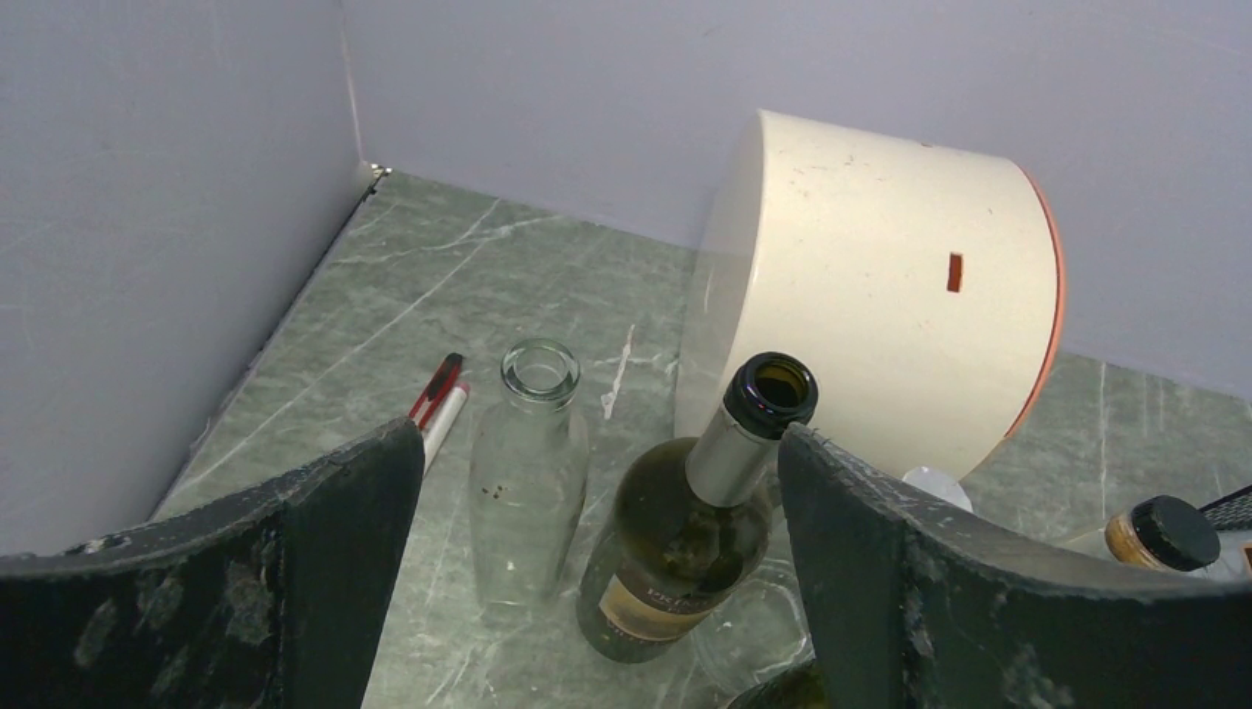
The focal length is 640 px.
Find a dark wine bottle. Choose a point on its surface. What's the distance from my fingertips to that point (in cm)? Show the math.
Where the fingertips would meet: at (598, 433), depth: about 14.9 cm
Dark wine bottle: at (684, 538), depth: about 27.0 cm
Ahead = object depth - fingertip depth = 27.0 - 14.9 = 12.1 cm
Right of the fingertips: about 3.2 cm
Down from the fingertips: about 5.9 cm
Total distance = sqrt(ahead^2 + right^2 + down^2) = sqrt(12.1^2 + 3.2^2 + 5.9^2) = 13.8 cm
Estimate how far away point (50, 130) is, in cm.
31.4
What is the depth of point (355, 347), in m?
0.524
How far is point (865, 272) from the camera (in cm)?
33.3
